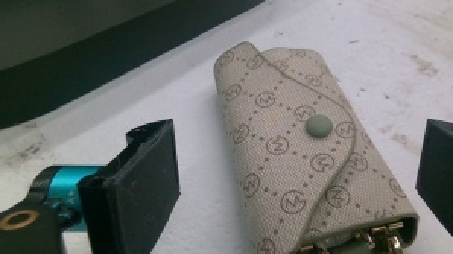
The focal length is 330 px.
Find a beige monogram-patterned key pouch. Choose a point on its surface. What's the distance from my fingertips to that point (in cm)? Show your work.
Where the fingertips would meet: at (299, 154), depth: about 11.2 cm
Beige monogram-patterned key pouch: at (326, 203), depth: about 11.1 cm
Ahead = object depth - fingertip depth = 11.1 - 11.2 = -0.1 cm
Right of the fingertips: about 0.9 cm
Down from the fingertips: about 1.6 cm
Total distance = sqrt(ahead^2 + right^2 + down^2) = sqrt((-0.1)^2 + 0.9^2 + 1.6^2) = 1.8 cm
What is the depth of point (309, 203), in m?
0.106
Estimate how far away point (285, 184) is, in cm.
11.2
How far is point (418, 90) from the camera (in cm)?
19.3
